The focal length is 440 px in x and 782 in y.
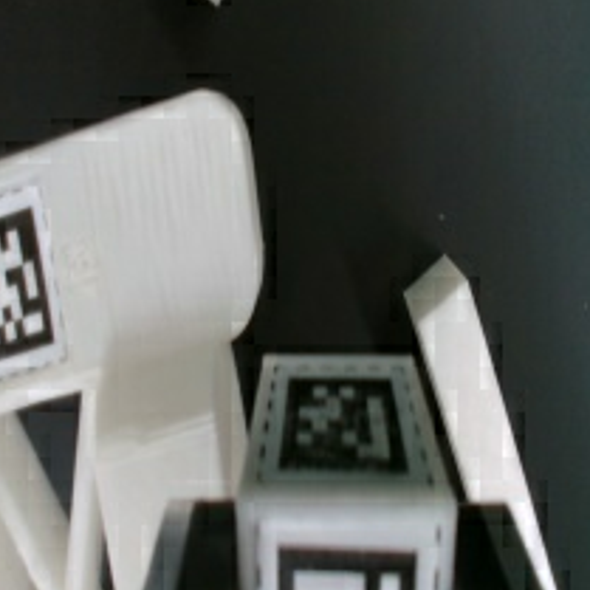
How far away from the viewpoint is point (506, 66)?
0.607 feet

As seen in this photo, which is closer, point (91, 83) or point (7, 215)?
point (7, 215)

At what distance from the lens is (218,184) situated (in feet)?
0.366

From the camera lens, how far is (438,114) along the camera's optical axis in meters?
0.189

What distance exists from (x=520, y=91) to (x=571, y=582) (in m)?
0.135

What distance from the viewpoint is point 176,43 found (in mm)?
189

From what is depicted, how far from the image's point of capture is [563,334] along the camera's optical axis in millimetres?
198

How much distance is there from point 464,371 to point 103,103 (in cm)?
16.2

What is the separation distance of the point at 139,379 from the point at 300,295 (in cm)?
9.7

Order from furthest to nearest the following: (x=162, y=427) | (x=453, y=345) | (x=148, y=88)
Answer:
(x=148, y=88), (x=453, y=345), (x=162, y=427)

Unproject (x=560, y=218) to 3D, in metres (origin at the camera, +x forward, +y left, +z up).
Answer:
(0.192, -0.115, 0.019)

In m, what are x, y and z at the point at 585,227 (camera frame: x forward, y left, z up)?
(0.192, -0.126, 0.017)

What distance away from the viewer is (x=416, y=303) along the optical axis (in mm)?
184

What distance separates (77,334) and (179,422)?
0.105 feet

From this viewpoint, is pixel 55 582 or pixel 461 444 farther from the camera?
pixel 461 444

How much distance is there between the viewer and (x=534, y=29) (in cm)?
18.3

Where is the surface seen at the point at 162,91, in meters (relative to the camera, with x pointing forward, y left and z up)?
(0.192, 0.057, 0.049)

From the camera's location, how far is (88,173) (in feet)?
0.368

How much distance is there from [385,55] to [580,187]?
0.296 ft

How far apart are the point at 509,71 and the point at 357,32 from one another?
0.211 ft

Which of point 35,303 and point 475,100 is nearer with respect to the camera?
point 35,303

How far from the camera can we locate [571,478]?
0.679 feet

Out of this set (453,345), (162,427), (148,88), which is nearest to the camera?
(162,427)
